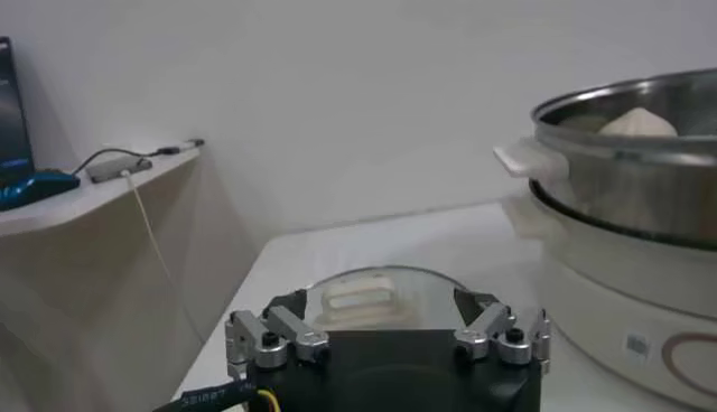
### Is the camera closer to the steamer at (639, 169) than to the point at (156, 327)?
yes

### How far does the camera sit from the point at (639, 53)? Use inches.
I'd say 24.3 in.

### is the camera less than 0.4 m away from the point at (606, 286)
yes

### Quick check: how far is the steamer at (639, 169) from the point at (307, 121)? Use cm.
Close to 55.1 cm.

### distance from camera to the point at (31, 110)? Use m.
The camera is 0.721 m from the point at (31, 110).

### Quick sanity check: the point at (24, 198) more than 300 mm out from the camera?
yes

